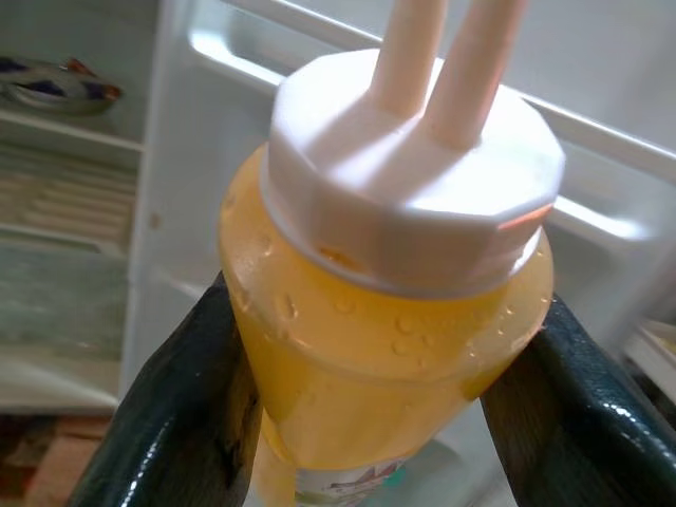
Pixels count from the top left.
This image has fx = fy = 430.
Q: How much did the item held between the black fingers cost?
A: Can't tell from the photo
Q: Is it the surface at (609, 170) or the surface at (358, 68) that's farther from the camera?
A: That would be the surface at (609, 170).
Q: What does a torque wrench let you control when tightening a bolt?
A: How tight it gets
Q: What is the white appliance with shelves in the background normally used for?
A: Keeping food cold
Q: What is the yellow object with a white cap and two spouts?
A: A squeeze bottle
